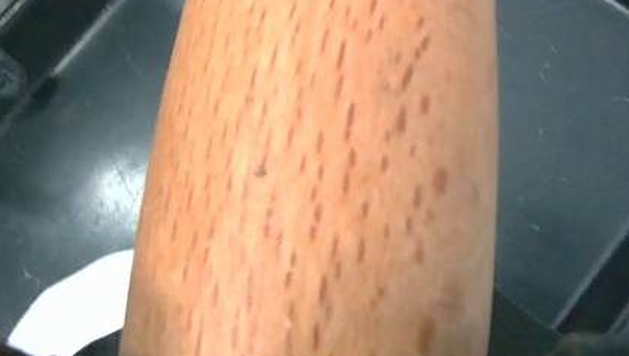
- Which is nearest the camera out of point (53, 142) and point (590, 17)?
- Point (590, 17)
- Depth estimate for point (109, 62), please. Roughly is fine. Write numbers in words.
- Twenty-seven centimetres
- Estimate how far point (109, 62) lies from point (53, 142) in the physical scene. Roughly is fine. Write numbers in words.
- Four centimetres
- the camera and point (32, 286) less than 51 centimetres apart?
- Yes
